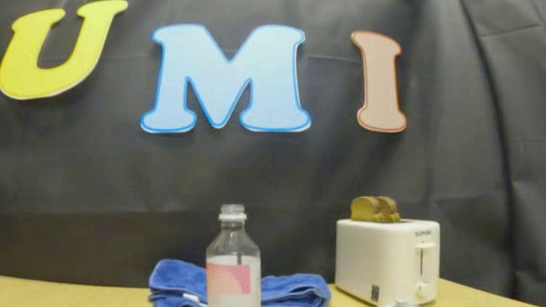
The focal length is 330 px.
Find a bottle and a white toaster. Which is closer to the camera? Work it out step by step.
Bottle: at (231, 253), depth ≈ 35.2 cm
White toaster: at (387, 253), depth ≈ 53.4 cm
Comparison: 35.2 < 53.4
Closer: bottle
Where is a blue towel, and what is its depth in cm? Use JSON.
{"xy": [296, 294], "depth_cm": 54.9}
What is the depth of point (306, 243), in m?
0.703
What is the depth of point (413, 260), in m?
0.522
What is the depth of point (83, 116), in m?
0.636
